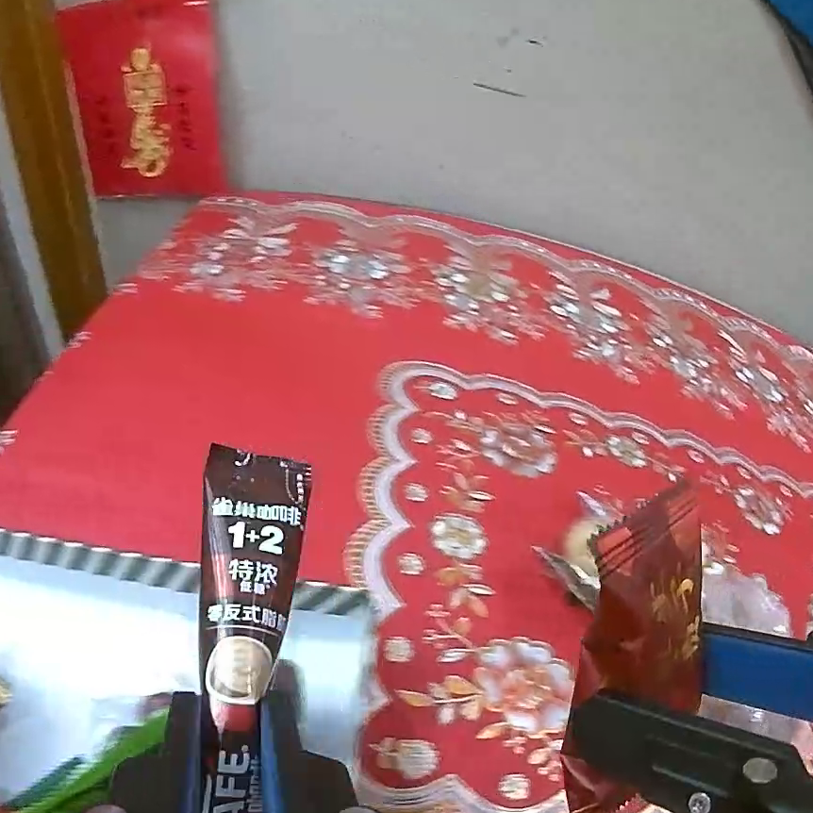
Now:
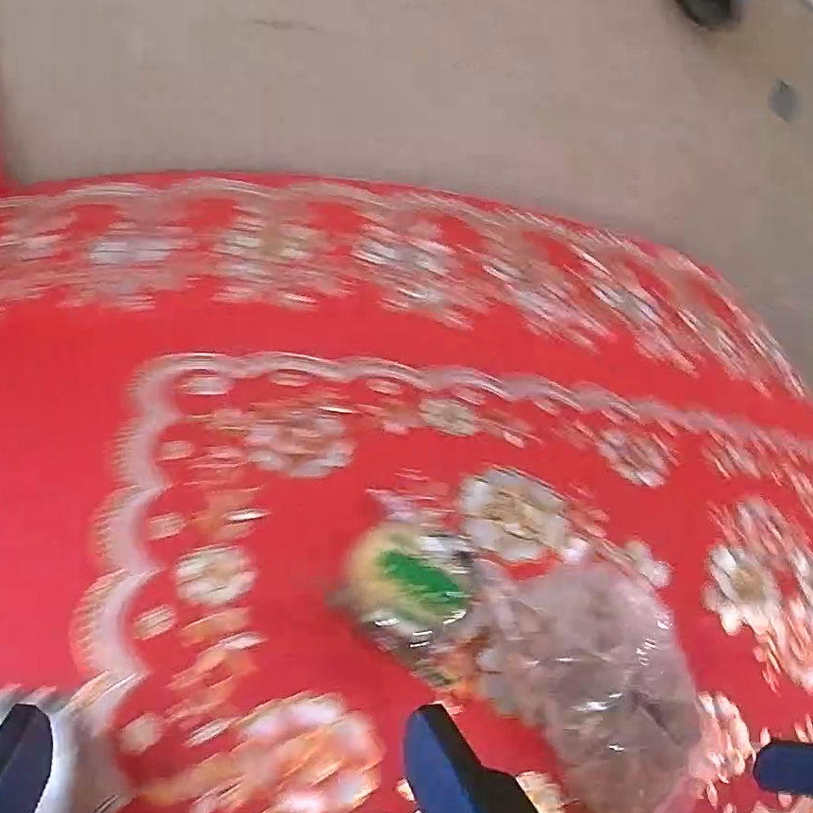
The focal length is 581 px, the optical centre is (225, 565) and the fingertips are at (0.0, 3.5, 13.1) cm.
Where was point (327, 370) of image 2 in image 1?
[532, 396]
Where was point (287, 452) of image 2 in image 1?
[507, 453]
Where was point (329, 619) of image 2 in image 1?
[543, 584]
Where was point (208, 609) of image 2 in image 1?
[453, 561]
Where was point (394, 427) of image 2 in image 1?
[585, 451]
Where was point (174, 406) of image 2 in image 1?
[415, 402]
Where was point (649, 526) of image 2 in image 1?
[768, 566]
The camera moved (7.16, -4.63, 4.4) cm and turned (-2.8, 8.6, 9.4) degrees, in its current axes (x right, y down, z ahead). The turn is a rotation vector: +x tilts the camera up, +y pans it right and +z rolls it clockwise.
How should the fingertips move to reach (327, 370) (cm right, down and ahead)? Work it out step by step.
Match in image 1: (532, 396)
Lens distortion: too large to triangulate
Estimated depth ≈ 30.0 cm
Right of the camera ≈ 5.6 cm
Down from the camera ≈ -10.6 cm
From the fingertips = (right, down, depth) - fingertips = (5.6, -10.6, 30.0) - (0.0, 3.5, 13.1) = (5.6, -14.1, 16.9) cm
If I closed now, would that point be between the fingertips? no
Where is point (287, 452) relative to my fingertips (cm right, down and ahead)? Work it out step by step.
Match in image 1: (507, 453)
Lens distortion: too large to triangulate
Estimated depth ≈ 26.9 cm
Right of the camera = (x - centre x) × depth / focal length = (287 - 225) × 26.9 / 581 = 2.9 cm
Down from the camera = (y - centre y) × depth / focal length = (452 - 565) × 26.9 / 581 = -5.2 cm
From the fingertips = (right, down, depth) - fingertips = (2.9, -5.2, 26.9) - (0.0, 3.5, 13.1) = (2.9, -8.7, 13.8) cm
If I closed now, would that point be between the fingertips? no
